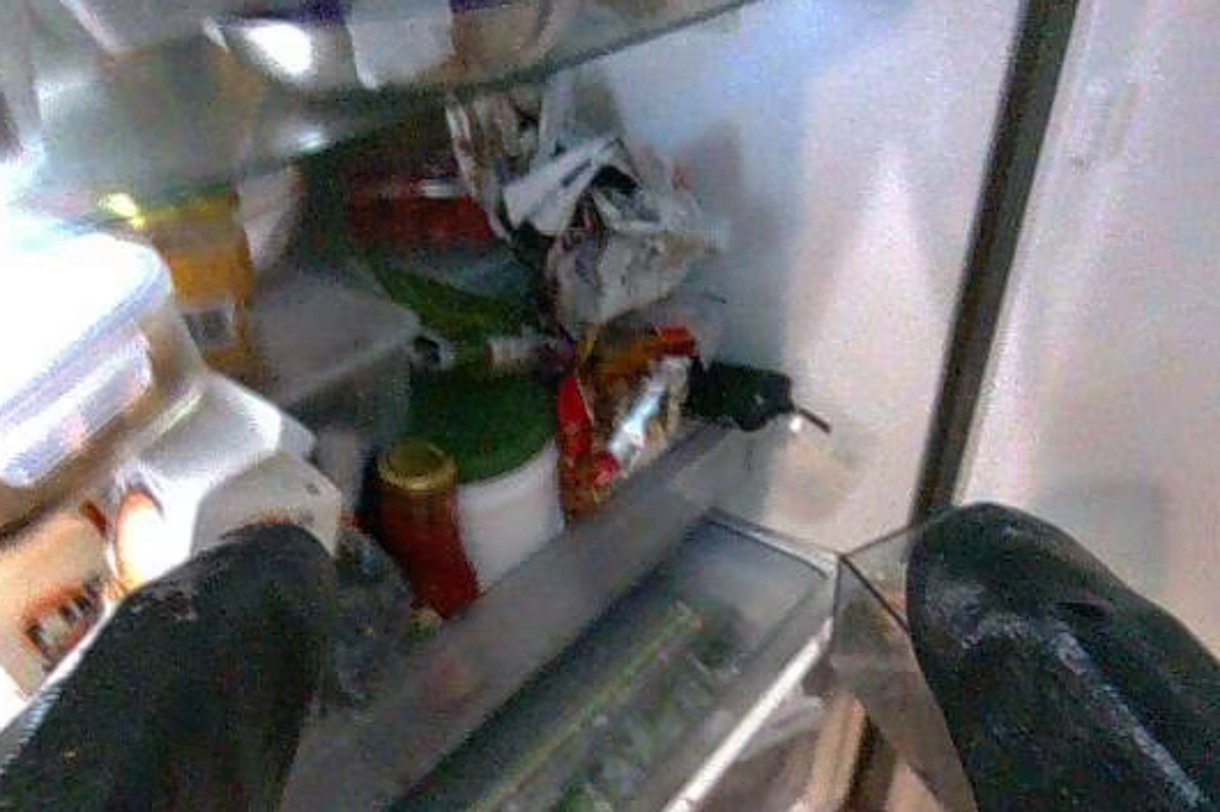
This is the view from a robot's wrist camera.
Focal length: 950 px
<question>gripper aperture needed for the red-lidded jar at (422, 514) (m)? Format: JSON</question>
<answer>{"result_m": 0.041}</answer>
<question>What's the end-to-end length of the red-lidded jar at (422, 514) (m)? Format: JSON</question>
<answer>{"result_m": 0.091}</answer>
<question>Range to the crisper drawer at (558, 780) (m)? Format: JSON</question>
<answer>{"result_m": 0.560}</answer>
